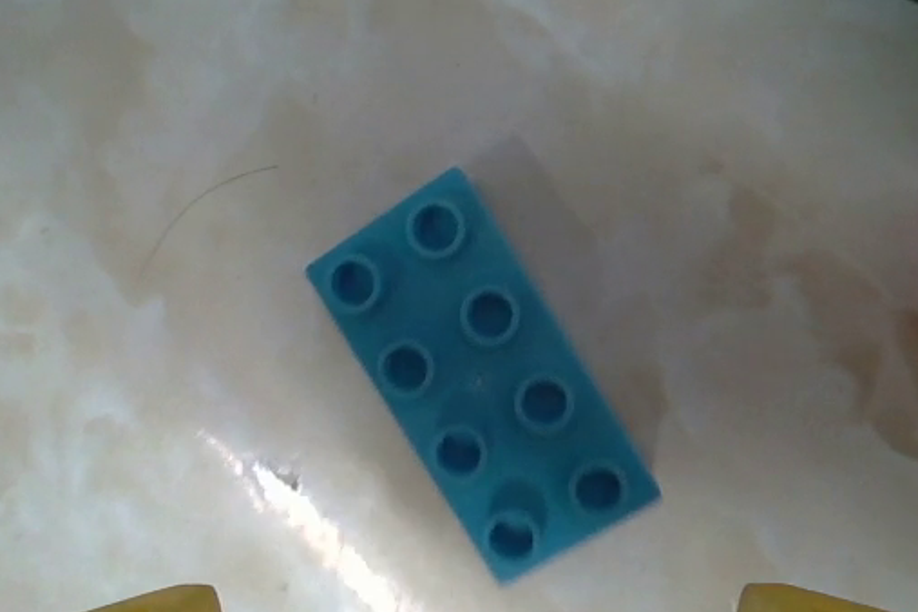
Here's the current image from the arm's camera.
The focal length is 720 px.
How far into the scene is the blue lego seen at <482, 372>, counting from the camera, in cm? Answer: 11.5
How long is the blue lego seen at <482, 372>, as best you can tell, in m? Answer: 0.062
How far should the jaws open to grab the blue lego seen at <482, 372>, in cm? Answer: 3.1
